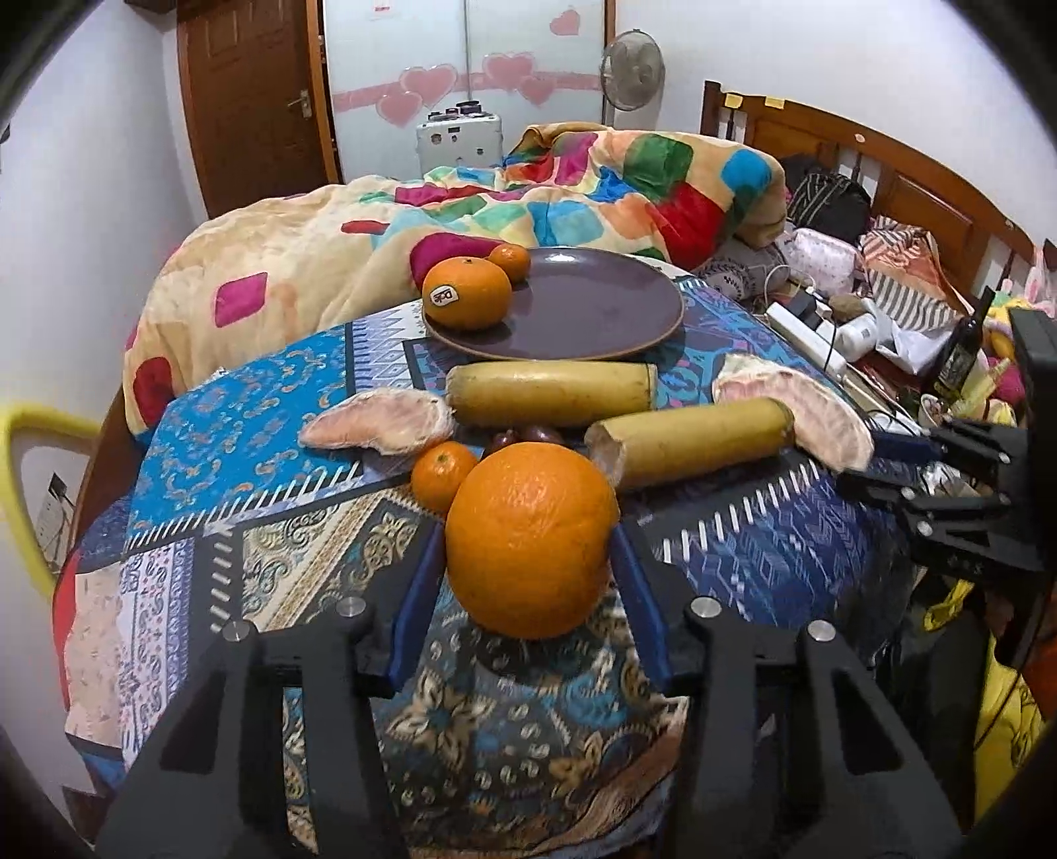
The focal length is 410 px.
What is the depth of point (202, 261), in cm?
47.9
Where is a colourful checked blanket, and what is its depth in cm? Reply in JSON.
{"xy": [273, 273], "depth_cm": 47.2}
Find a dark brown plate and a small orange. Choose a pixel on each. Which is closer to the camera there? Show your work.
Dark brown plate: at (585, 302), depth ≈ 31.2 cm
Small orange: at (442, 469), depth ≈ 17.4 cm
Comparison: 17.4 < 31.2
Answer: small orange
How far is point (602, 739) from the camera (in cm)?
11.0
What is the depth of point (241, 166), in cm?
163.2
